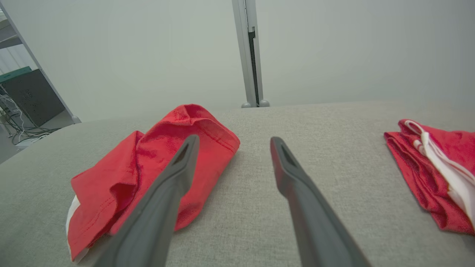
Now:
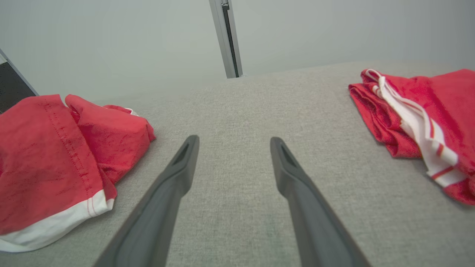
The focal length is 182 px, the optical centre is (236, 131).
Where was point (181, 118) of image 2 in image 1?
hidden
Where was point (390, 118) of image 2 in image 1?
[436, 183]
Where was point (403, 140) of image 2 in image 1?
[453, 212]
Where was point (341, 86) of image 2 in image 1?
[375, 132]
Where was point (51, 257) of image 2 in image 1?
out of view
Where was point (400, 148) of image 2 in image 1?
[449, 221]
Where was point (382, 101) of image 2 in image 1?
[425, 159]
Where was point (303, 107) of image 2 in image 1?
[336, 155]
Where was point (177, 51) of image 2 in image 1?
[201, 74]
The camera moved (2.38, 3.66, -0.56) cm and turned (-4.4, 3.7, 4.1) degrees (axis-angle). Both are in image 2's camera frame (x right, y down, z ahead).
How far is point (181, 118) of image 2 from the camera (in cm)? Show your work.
Same point in image 1: hidden, so can't triangulate
Depth by eye ≈ 28.9 cm
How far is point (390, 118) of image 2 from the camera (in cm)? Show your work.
Same point in image 1: (436, 183)
Lens distortion: too large to triangulate
Depth by eye ≈ 18.5 cm
